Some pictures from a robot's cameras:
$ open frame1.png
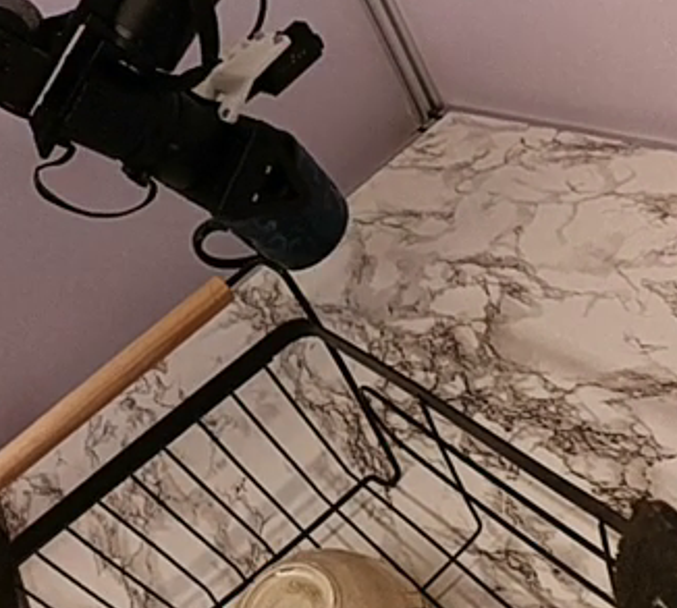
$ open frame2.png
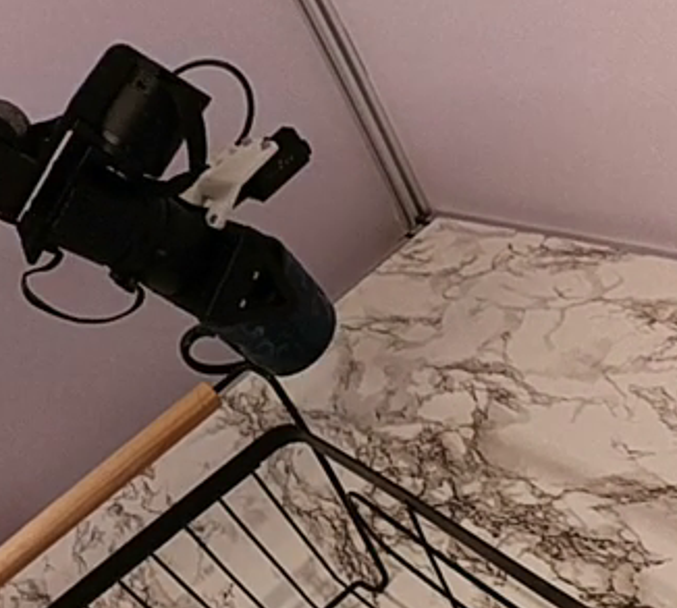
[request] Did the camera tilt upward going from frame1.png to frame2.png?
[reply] yes
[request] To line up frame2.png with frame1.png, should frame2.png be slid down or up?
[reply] up
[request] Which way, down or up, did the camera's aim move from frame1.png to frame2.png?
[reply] up
